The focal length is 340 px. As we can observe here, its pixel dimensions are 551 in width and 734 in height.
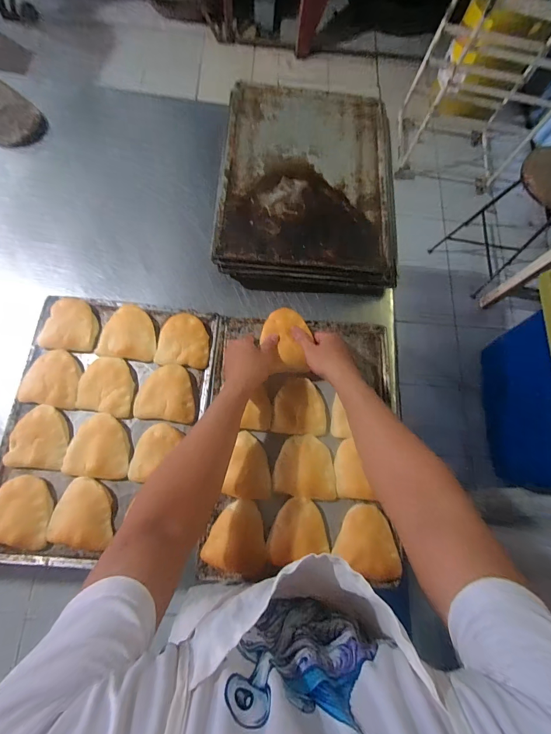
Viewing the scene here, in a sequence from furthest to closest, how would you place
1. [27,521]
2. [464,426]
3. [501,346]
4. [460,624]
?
[464,426]
[501,346]
[27,521]
[460,624]

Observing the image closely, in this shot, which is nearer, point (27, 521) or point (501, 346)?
point (27, 521)

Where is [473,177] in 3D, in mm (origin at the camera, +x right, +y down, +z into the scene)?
(1059, -1018, 1798)

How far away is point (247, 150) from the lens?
69.5 cm

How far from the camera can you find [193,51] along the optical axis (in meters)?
1.952

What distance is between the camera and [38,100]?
747 millimetres

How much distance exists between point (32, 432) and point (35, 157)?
0.600 metres

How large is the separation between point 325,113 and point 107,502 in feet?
2.932

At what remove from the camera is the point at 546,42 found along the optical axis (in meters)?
1.515

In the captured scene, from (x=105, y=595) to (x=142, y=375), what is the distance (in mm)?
389

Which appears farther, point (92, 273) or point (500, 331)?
point (500, 331)

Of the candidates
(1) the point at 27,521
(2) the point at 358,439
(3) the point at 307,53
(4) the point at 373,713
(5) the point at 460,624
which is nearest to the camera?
(4) the point at 373,713

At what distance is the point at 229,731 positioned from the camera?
18.8 cm

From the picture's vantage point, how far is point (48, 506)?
539 mm

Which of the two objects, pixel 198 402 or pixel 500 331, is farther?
pixel 500 331

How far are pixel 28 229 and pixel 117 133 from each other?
0.284m

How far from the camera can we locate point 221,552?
1.741 ft

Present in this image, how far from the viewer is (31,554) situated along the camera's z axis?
0.535 m

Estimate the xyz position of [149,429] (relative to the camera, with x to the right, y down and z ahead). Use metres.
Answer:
(-0.214, 0.106, 0.569)

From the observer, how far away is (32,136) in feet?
2.400

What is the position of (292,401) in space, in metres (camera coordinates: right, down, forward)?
(0.030, 0.062, 0.605)

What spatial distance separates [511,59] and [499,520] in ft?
6.882

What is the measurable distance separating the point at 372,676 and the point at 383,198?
72.6 cm
